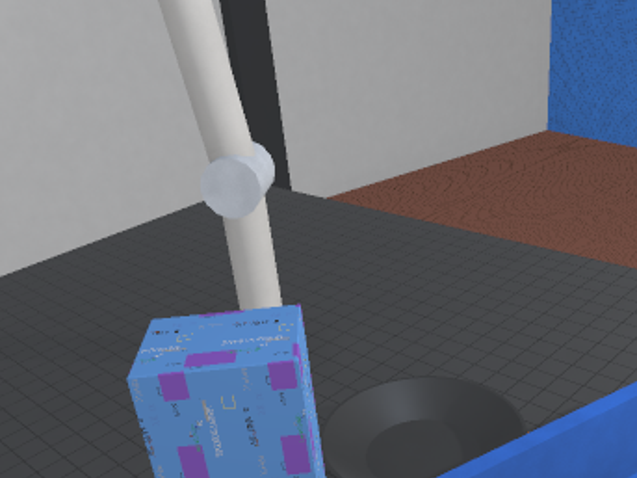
the plate at pixel (x=415, y=432) to the box at pixel (x=231, y=436) straight line: 0.231 m
the surface at (x=210, y=60) to the surface at (x=166, y=395) straight line: 0.328 m
3D distance between the surface at (x=333, y=441) and the surface at (x=260, y=415): 0.185 m
camera depth of the surface at (x=333, y=441): 0.565 m
range the surface at (x=597, y=363) to the surface at (x=257, y=153): 0.362 m
the box at pixel (x=231, y=436) observed depth: 0.402 m
nearest to cam (the surface at (x=260, y=415)|the plate at pixel (x=415, y=432)): the surface at (x=260, y=415)
